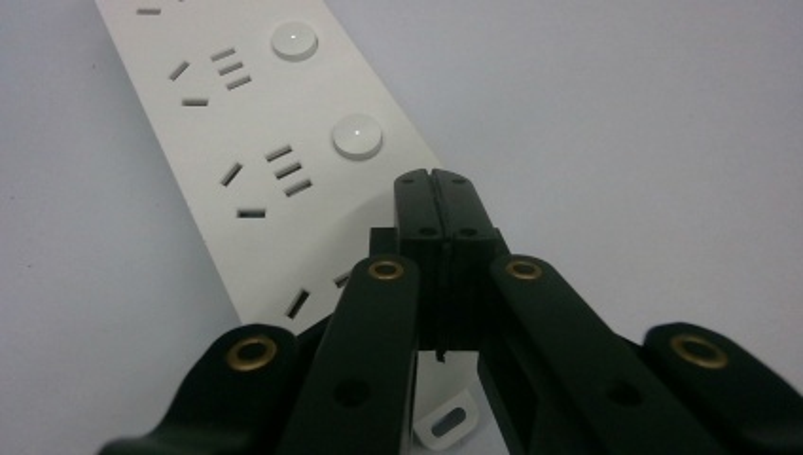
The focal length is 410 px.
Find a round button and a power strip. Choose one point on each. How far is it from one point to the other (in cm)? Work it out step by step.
Round button: pixel (294, 42), depth ≈ 13.2 cm
Power strip: pixel (290, 139), depth ≈ 12.0 cm
Difference across the image ≈ 3.4 cm
Depth difference = 13.2 − 12.0 = 1.2 cm
Straight-line distance = √(difference across the image² + depth difference²) = √(3.4² + 1.2²) = 3.6 cm
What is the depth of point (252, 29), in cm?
13.5
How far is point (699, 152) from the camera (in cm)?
16.2
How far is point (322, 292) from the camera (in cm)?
10.4
